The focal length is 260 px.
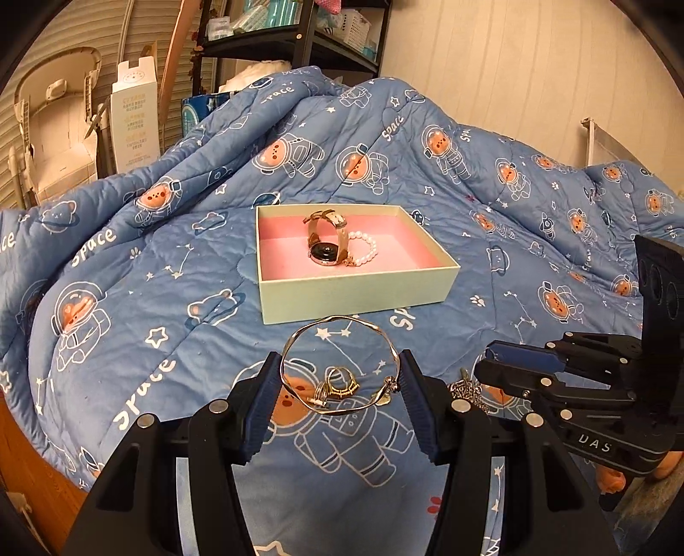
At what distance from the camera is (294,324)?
0.229m

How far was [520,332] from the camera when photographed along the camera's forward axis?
0.266 meters

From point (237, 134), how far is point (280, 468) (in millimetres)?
434

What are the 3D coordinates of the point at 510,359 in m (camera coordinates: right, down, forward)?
(0.116, 0.049, 0.149)

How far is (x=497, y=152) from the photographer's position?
47.4 centimetres

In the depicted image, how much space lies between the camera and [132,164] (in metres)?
0.400

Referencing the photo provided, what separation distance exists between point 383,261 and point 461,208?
0.913 ft

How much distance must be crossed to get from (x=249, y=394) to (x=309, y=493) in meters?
0.093

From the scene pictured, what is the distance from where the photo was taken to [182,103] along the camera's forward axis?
455 mm

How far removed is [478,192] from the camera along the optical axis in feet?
1.618

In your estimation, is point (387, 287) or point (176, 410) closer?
point (176, 410)

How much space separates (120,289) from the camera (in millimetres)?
206

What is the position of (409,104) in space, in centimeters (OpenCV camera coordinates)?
(13.6, -36.3, 41.6)

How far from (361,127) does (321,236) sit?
0.226m

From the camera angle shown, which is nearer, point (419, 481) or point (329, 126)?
point (419, 481)

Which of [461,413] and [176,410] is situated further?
[176,410]

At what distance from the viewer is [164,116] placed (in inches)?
21.06
